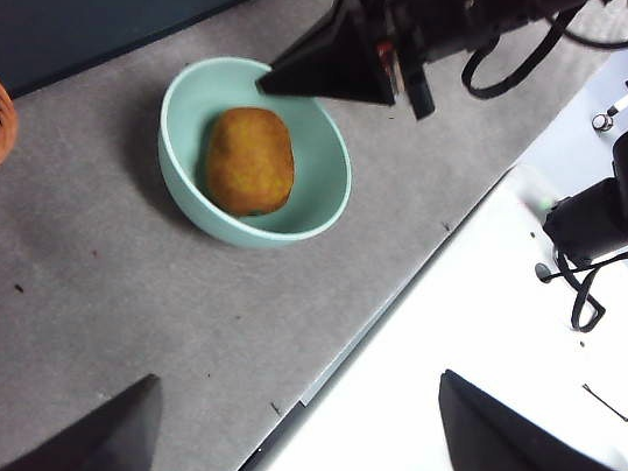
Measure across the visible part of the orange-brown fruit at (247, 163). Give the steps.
Actual span ≈ 7.0 cm
Edges: (247, 106), (247, 215)
Span in the image = 215 - 106 = 109 px
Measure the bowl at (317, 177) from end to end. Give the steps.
Actual span ≈ 11.7 cm
Edges: (254, 60), (254, 247)
Span in the image = 247 - 60 = 187 px
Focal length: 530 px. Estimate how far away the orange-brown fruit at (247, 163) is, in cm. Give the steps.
Depth = focal length · actual span / span in the image = 530 · 7.0 / 109 = 34.0 cm
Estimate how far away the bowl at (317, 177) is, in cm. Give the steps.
Depth = focal length · actual span / span in the image = 530 · 11.7 / 187 = 33.2 cm
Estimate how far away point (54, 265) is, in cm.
29.2
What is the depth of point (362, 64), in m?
0.311
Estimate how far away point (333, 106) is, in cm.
43.6
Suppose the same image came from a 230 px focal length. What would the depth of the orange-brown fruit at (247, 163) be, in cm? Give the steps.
Depth = focal length · actual span / span in the image = 230 · 7.0 / 109 = 14.8 cm
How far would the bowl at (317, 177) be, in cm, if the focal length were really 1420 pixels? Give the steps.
Depth = focal length · actual span / span in the image = 1420 · 11.7 / 187 = 88.8 cm
